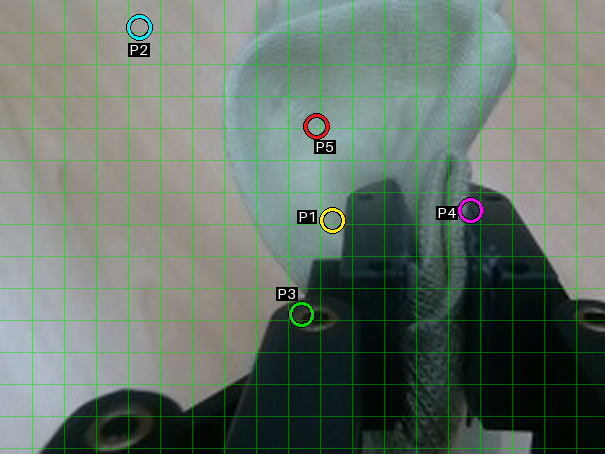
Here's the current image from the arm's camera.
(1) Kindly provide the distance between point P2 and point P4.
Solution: About 205 millimetres.
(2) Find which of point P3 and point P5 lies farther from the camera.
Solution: My answer is point P5.
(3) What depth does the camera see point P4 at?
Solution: Estimated at 91 millimetres.
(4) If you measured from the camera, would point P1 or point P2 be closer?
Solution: Point P1 is in front.
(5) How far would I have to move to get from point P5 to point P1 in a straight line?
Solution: I get 23 millimetres.
